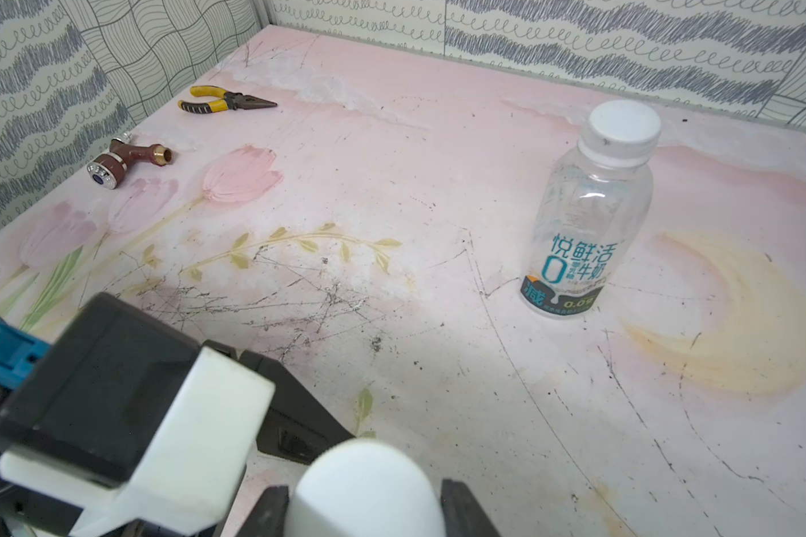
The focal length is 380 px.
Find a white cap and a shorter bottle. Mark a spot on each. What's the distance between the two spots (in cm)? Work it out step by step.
White cap: at (365, 532), depth ≈ 8.7 cm
Shorter bottle: at (589, 218), depth ≈ 25.1 cm
Difference in the image plane ≈ 17.5 cm
Depth difference = 25.1 - 8.7 = 16.4 cm
Straight-line distance = √(difference in the image plane² + depth difference²) = √(17.5² + 16.4²) = 24.0 cm
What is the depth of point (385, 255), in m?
0.405
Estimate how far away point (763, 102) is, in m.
0.450
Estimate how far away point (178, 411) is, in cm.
8.8
